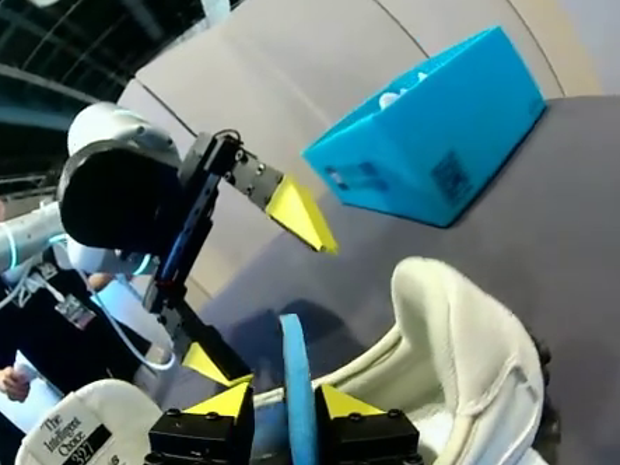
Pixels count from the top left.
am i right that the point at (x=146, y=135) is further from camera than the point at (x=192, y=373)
no

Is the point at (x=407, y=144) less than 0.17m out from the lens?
no

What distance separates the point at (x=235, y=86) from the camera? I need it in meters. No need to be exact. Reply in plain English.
The image puts the point at (x=235, y=86) at a depth of 1.53m.

